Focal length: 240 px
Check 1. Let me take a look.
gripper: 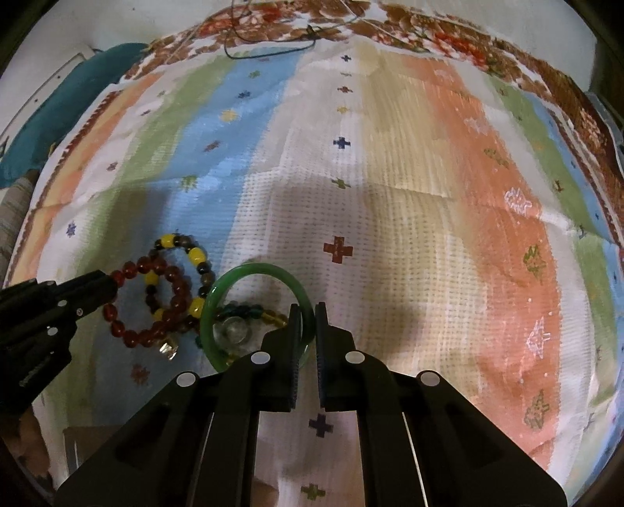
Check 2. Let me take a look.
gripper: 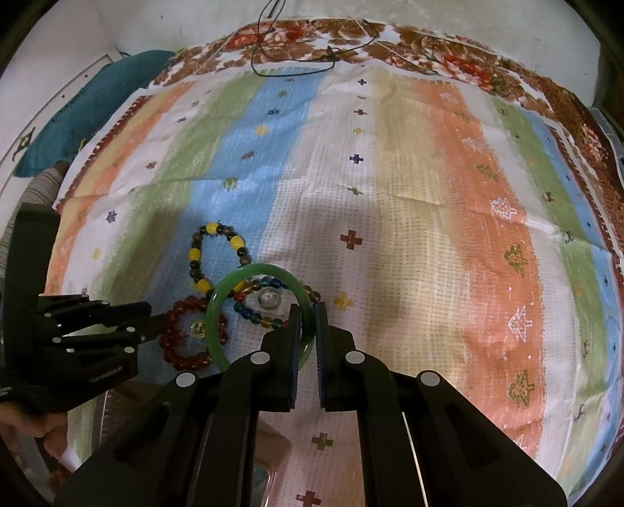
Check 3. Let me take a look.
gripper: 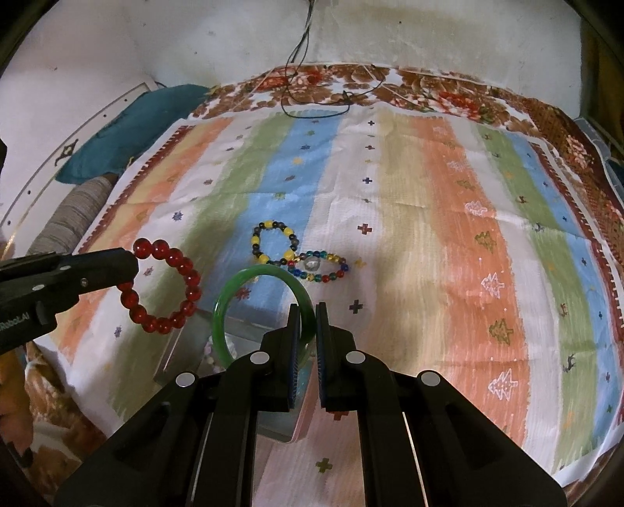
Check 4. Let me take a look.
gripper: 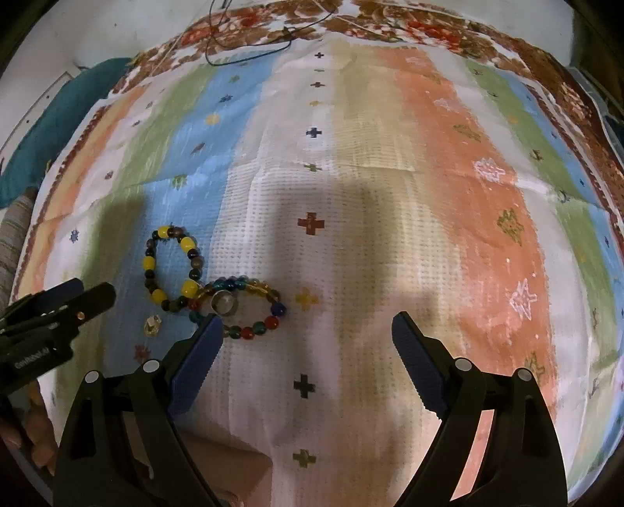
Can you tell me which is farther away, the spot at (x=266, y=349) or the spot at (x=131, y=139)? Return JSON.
{"estimate": "spot at (x=131, y=139)"}
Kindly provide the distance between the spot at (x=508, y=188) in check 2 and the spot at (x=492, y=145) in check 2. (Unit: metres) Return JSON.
{"estimate_m": 0.104}
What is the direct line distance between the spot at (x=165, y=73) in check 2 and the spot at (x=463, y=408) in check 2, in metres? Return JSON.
{"estimate_m": 0.979}
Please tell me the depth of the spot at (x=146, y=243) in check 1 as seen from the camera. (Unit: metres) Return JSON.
{"estimate_m": 0.181}
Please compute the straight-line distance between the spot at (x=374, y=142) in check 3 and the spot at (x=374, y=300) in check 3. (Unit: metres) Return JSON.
{"estimate_m": 0.358}
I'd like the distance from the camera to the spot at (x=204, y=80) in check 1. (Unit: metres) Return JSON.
{"estimate_m": 0.303}
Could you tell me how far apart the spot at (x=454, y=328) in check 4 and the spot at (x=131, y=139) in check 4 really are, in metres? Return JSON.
{"estimate_m": 0.490}
